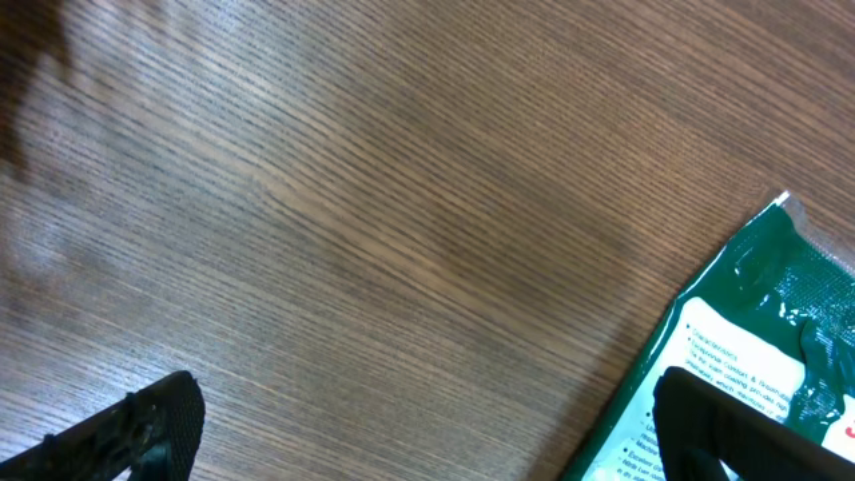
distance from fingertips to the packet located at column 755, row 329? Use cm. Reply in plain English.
Distance from the fingertips to the packet located at column 755, row 329: 14.8 cm.

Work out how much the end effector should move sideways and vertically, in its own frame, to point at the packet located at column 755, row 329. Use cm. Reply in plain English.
Move the gripper 12.9 cm right and 3.3 cm down.

